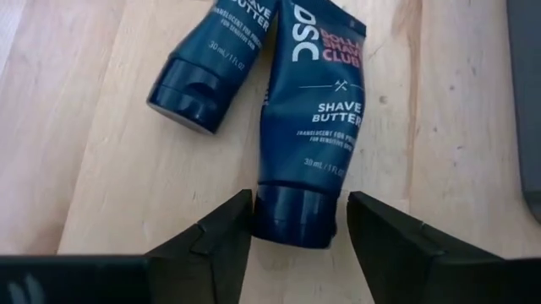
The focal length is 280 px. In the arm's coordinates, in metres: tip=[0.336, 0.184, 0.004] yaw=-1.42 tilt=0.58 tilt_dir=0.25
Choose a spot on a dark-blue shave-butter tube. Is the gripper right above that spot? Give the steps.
Dark-blue shave-butter tube: pixel (312, 127)
Going straight down, the gripper lands at: (297, 200)
Error right in the image ≈ 0.003 m
Error up in the image ≈ 0.023 m
Image right, in the arm's axes = (cos(yaw), sin(yaw)) = (cos(-1.42), sin(-1.42)) = (0.150, -0.989)
Image up, in the arm's axes = (-sin(yaw), cos(yaw)) = (0.989, 0.150)
Move = error right × image right + error up × image up = 0.003 × (0.150, -0.989) + 0.023 × (0.989, 0.150) = (0.023, 0.000) m
Goal = tip + move = (0.336, 0.184) + (0.023, 0.000) = (0.359, 0.184) m
Length of the move = √(0.023² + 0.000²) = 0.023 m
Lined up (within 0.02 m)? 0.023 ≥ 0.02, so no
